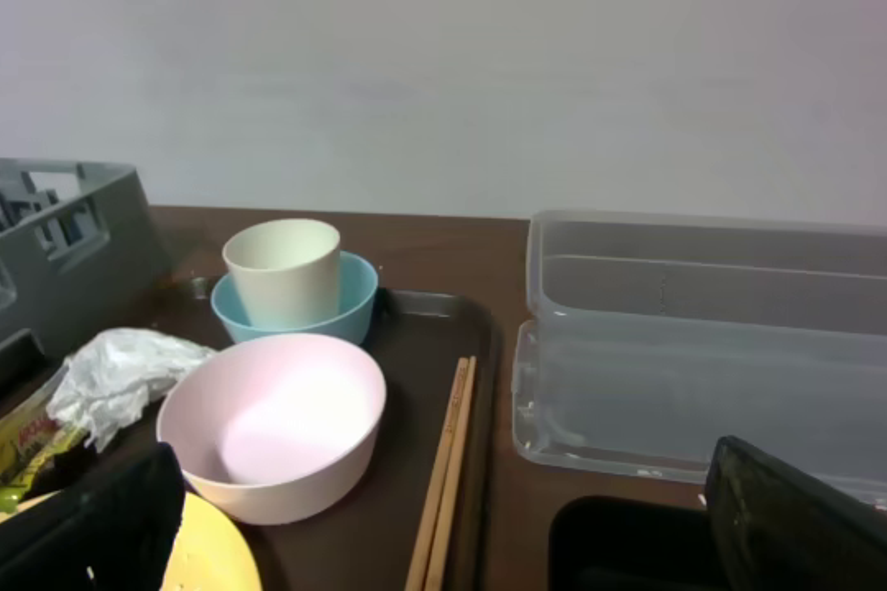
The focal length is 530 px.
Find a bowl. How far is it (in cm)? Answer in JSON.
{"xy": [268, 417], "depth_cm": 33.1}
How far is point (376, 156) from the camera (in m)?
0.600
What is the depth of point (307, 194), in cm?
63.7
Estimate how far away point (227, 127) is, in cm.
60.7
